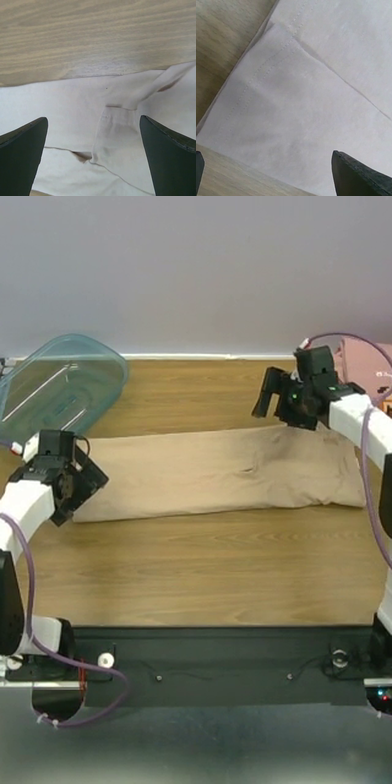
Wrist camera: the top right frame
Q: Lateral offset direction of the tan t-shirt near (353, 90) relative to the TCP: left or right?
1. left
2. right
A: 2
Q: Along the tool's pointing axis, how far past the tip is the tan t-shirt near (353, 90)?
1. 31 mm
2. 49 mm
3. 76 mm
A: 3
